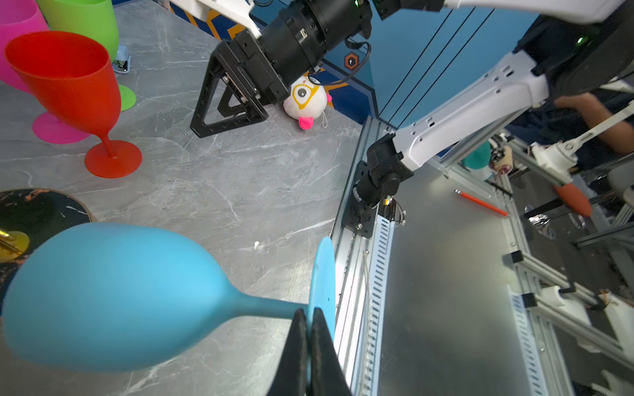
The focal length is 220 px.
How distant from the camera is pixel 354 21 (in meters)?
0.22

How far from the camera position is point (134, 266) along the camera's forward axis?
92 millimetres

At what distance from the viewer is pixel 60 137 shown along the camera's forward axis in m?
0.36

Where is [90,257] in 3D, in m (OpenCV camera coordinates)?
(-0.090, 0.024, 0.091)

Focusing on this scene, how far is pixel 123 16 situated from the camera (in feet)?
1.82

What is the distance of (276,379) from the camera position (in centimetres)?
6.0

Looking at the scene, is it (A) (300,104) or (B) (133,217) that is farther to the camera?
(A) (300,104)

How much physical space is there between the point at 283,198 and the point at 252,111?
24.9cm

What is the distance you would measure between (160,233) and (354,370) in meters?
0.36

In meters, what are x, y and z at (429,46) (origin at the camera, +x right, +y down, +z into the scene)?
(0.295, -0.344, 0.552)

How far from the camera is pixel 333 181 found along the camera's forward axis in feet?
1.71

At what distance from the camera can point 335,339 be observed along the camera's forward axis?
356 millimetres

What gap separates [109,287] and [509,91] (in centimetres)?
42.7

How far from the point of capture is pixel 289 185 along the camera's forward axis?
47.1cm

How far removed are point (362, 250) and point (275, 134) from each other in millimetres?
317

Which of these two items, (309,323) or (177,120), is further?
(177,120)

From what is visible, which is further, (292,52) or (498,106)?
(498,106)
